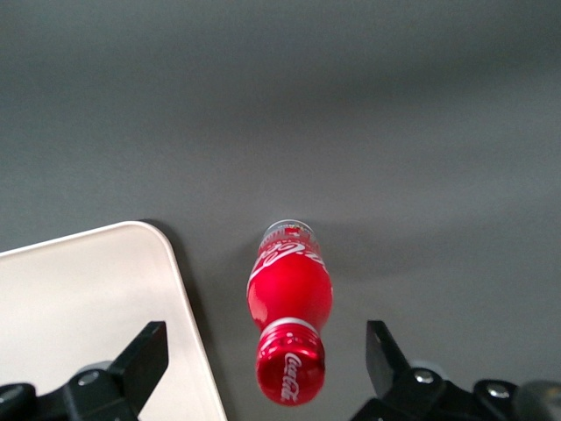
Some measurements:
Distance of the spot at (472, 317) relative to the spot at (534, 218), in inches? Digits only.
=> 4.3
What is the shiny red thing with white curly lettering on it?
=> It is a red Coca-Cola bottle.
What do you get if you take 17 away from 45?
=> 28
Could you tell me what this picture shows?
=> A red Coca-Cola bottle lies on a plain grey surface beside a pale tray, with two black gripper fingers at the bottom of the view.
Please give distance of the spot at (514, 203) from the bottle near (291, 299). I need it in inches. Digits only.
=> 10.0
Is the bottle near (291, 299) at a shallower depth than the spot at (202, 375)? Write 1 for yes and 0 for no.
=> 1
